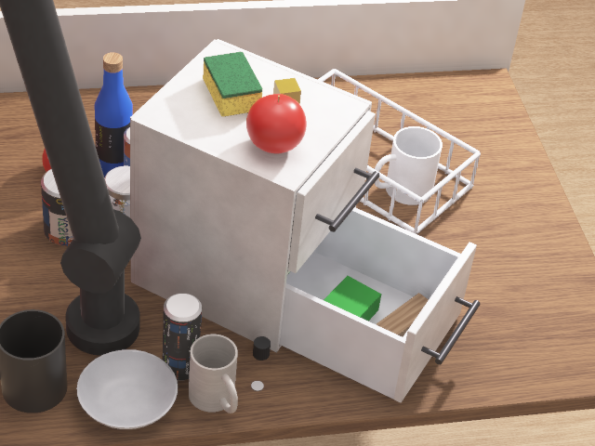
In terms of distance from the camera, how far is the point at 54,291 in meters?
2.078

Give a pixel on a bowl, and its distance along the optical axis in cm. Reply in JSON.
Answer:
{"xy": [126, 388], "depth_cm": 194.9}

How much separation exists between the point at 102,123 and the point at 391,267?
513 millimetres

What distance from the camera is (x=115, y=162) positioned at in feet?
7.332

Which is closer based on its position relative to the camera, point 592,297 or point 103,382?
point 103,382

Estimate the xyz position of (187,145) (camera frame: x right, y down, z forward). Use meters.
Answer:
(-0.149, -0.105, 1.854)

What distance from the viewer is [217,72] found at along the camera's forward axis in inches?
75.12

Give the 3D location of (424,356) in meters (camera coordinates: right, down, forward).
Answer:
(0.183, 0.192, 1.983)

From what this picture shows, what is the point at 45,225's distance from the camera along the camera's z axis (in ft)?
7.012

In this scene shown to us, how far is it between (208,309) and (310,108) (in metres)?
0.347

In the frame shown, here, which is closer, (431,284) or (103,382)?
(103,382)

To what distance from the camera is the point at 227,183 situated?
1860 millimetres

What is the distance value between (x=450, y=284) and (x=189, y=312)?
0.371 metres

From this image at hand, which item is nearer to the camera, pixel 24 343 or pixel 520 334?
pixel 24 343

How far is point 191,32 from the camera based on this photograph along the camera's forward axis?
240.2 centimetres

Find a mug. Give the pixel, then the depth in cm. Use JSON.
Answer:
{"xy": [412, 163], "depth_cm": 222.0}

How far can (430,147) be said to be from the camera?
228.0 cm

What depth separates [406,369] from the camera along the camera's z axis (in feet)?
6.286

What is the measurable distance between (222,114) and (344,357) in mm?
390
